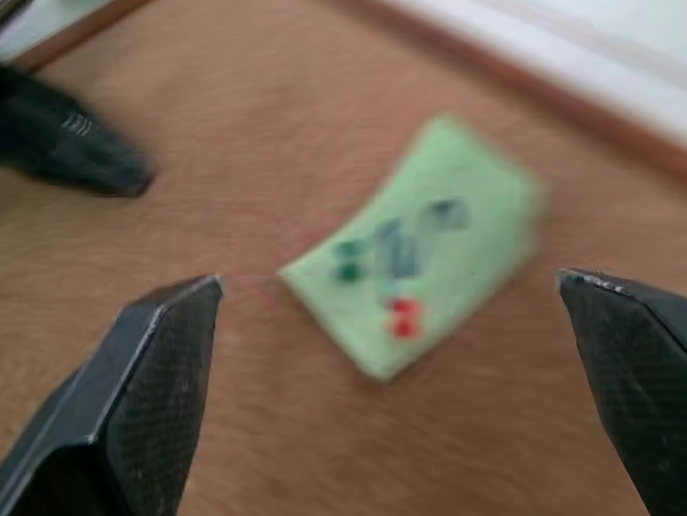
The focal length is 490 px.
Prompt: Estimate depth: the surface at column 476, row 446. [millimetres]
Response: Roughly 127 mm.

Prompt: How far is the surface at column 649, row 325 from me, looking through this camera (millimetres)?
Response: Its depth is about 73 mm.

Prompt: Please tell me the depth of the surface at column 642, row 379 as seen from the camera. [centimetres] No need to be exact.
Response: Maybe 7 cm.

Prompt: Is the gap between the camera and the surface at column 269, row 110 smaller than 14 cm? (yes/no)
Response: no

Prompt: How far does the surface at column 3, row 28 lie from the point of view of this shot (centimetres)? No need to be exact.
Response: I'd estimate 17 cm.

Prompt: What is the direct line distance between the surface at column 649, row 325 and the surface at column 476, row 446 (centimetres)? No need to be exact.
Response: Best guess: 7 cm.

